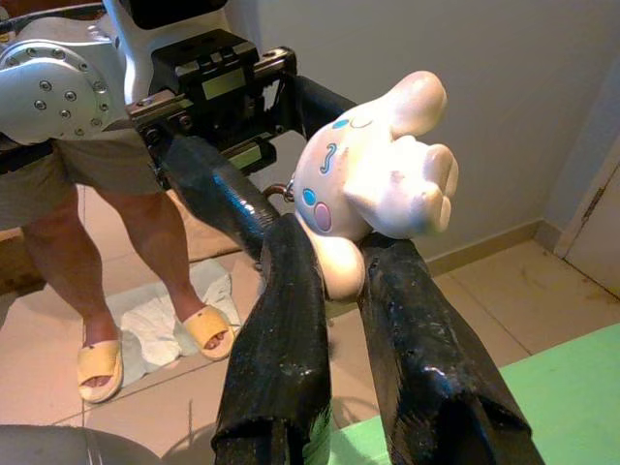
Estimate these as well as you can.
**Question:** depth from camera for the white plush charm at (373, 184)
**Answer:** 85 mm, roughly.

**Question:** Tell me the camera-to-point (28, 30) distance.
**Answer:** I'd estimate 208 mm.

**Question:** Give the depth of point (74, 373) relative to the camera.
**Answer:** It's 1030 mm away.

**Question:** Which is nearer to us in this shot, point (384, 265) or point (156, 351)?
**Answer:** Point (384, 265), by the look of it.

